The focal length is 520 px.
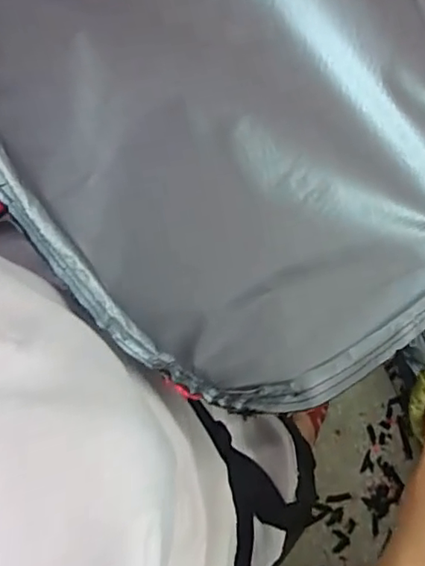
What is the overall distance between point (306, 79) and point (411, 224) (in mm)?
108

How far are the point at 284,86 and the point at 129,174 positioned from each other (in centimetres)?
11.0

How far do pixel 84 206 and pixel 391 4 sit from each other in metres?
0.219

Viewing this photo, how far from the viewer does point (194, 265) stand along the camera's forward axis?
339mm

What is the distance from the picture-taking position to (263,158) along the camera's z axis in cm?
30.8

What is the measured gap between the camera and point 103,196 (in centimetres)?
33.6

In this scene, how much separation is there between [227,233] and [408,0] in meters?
0.175

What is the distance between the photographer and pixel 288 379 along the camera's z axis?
34.5 centimetres

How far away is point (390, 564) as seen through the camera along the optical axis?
0.355 m

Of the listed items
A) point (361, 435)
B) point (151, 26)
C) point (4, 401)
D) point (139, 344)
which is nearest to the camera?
point (4, 401)

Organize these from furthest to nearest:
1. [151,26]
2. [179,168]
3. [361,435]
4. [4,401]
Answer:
[361,435], [179,168], [151,26], [4,401]

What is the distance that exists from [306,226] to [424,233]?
72 mm

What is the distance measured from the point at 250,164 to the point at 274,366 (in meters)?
0.124

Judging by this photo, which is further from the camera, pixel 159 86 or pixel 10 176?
pixel 10 176

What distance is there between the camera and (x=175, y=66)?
11.55 inches

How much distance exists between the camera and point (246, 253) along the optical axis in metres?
0.329

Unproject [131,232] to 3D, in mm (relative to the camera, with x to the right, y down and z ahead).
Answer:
(-49, -34, 340)

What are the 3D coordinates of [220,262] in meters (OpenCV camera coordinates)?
(0.006, -0.015, 0.335)

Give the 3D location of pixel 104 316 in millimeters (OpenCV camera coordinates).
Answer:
(-66, 15, 369)

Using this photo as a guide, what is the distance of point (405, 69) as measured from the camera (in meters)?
0.267

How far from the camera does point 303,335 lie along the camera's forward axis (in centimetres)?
33.0

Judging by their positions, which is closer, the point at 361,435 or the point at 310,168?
the point at 310,168

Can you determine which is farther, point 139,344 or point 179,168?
point 139,344
